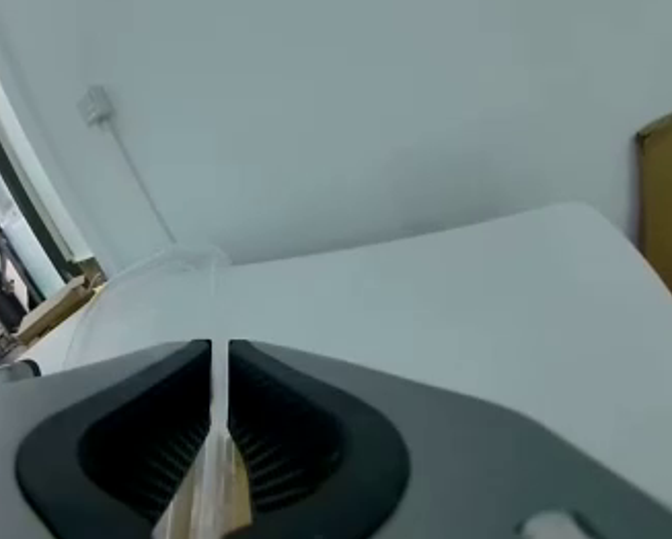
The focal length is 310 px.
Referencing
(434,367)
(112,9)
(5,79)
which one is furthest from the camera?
(5,79)

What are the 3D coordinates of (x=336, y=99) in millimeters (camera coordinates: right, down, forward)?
(16, -300, 517)

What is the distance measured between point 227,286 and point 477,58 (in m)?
0.623

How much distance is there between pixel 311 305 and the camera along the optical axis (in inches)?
18.92

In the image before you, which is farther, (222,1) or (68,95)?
(68,95)

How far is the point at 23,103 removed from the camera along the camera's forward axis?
1.763 feet

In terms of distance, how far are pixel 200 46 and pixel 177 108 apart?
0.150 m

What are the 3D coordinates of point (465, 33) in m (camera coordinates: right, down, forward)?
(0.245, -0.359, 0.435)

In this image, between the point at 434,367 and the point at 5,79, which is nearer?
the point at 434,367

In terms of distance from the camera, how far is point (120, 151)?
62.0cm

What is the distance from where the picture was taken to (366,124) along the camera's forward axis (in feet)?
1.773

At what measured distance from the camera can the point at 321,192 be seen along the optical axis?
629 millimetres

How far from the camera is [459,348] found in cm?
33.9

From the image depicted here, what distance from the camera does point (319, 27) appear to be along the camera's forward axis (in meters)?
0.440

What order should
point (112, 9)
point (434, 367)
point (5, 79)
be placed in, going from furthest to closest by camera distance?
point (5, 79), point (112, 9), point (434, 367)

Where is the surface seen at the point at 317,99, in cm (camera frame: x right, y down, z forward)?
(-1.8, -30.5, 51.9)

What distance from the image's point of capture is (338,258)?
0.553 metres

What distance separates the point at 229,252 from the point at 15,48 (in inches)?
37.61

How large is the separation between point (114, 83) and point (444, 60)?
0.722m

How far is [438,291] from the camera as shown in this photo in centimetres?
41.1

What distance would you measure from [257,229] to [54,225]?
1.642 metres

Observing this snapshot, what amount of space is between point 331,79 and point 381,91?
9.0cm

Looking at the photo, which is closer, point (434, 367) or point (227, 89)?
point (434, 367)
